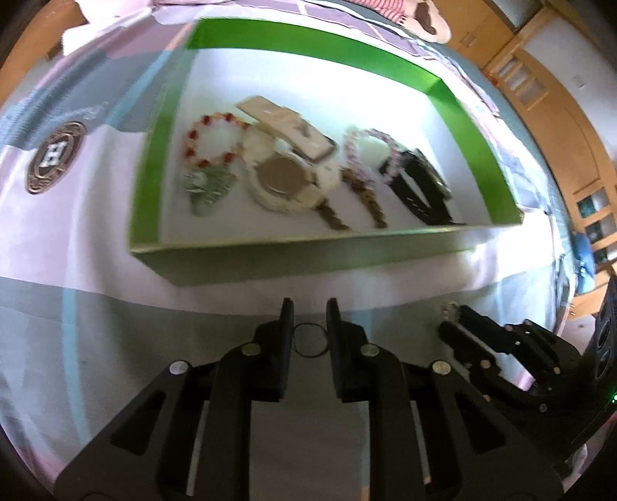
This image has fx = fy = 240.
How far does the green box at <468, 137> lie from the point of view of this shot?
0.194 meters
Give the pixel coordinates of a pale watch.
<283, 179>
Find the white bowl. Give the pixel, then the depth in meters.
There isn't a white bowl in this view.
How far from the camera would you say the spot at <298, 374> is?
0.127 meters
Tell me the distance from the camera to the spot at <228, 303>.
0.128 meters
